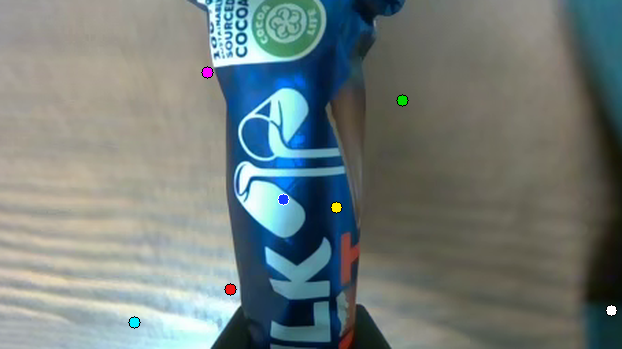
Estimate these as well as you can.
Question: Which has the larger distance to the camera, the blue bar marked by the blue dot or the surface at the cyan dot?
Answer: surface at the cyan dot

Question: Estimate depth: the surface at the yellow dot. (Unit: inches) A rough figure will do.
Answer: 3

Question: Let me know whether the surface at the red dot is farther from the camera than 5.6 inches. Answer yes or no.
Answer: Yes

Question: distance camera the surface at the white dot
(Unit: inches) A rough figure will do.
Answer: 8

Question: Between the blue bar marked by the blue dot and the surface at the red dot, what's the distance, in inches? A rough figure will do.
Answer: 7

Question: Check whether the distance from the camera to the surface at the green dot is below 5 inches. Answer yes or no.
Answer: No

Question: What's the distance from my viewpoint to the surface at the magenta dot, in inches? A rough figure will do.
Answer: 10

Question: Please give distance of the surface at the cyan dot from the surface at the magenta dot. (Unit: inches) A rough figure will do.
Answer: 5

